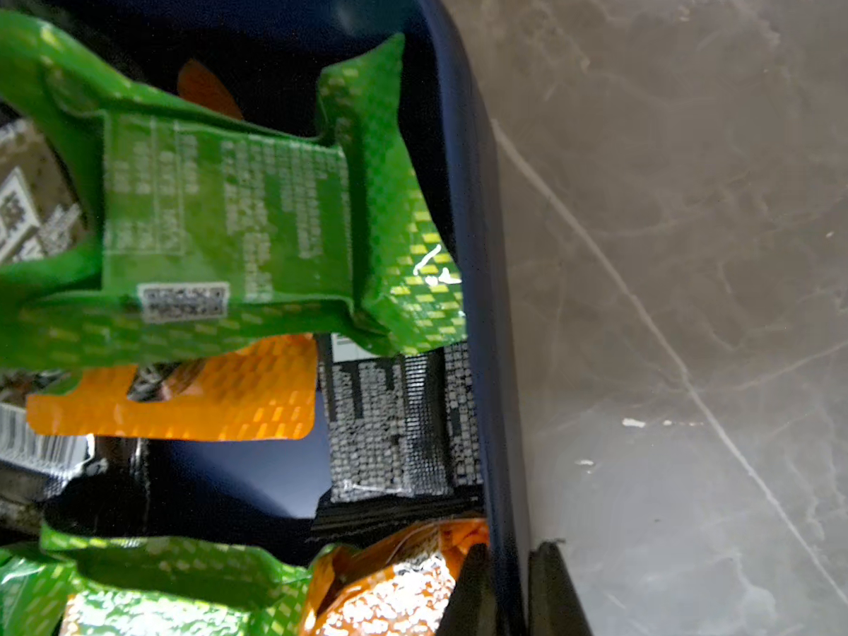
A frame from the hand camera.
Centering the tool tip on the green packet at column 256, row 233 calls for a sideways translation of 5 centimeters to the left.
The off-center distance of the QR code at column 172, row 301 from the gripper centerline is 6 centimeters to the left.
